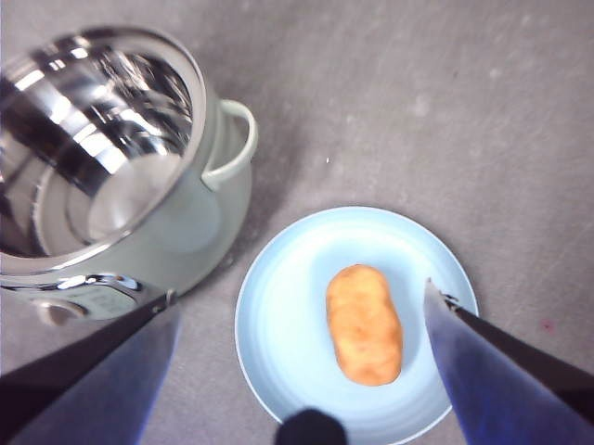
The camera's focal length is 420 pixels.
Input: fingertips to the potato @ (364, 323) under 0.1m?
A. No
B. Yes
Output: A
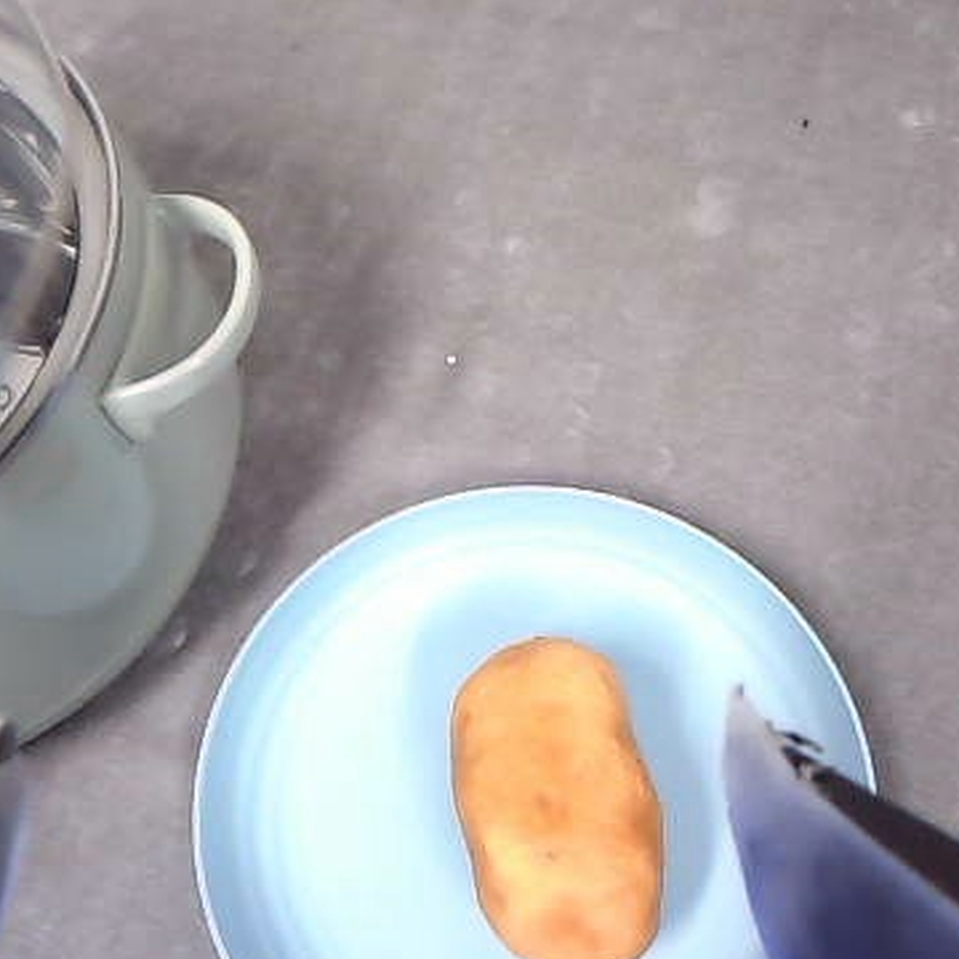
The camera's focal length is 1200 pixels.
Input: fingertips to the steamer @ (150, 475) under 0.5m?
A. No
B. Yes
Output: B
